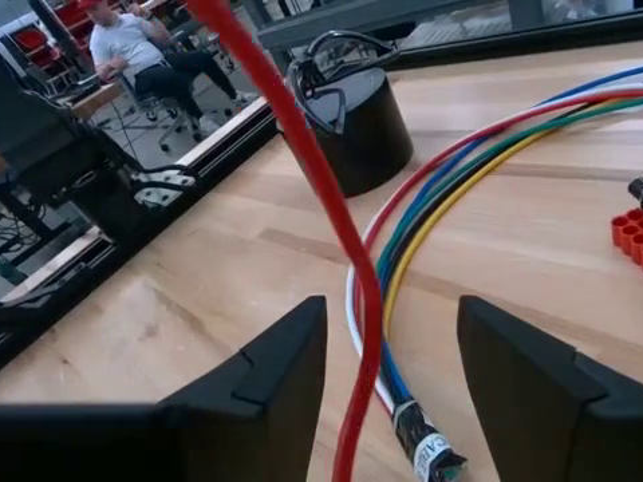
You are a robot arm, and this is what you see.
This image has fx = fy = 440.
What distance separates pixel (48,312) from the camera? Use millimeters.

About 469 mm

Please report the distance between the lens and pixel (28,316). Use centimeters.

About 46.0 cm

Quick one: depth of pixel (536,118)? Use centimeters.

About 34.4 cm

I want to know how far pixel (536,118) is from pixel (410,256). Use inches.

About 6.7 in

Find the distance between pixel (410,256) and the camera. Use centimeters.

About 29.1 cm

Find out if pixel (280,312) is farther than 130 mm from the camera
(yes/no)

Yes

